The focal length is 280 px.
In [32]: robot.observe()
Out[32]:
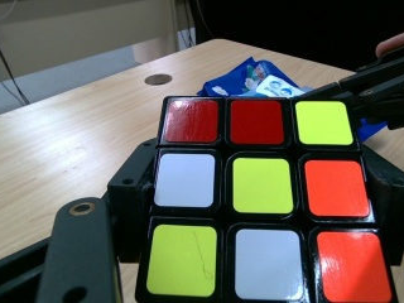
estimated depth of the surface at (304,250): 7 centimetres.
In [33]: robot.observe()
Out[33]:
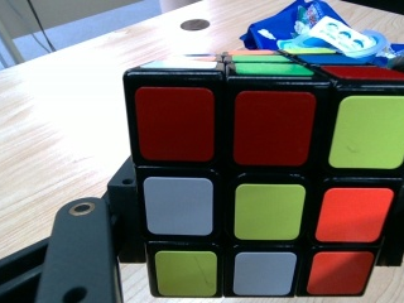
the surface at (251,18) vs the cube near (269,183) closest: The cube near (269,183).
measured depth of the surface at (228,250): 7 centimetres.
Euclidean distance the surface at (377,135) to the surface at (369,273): 4 centimetres.
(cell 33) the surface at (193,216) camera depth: 7 centimetres.
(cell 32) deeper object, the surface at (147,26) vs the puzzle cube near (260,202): The surface at (147,26).
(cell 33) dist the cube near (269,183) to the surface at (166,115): 3 centimetres.
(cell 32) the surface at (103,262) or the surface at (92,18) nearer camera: The surface at (103,262).
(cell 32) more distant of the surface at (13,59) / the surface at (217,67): The surface at (13,59).
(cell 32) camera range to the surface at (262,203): 8 centimetres.
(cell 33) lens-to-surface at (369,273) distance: 7 centimetres.
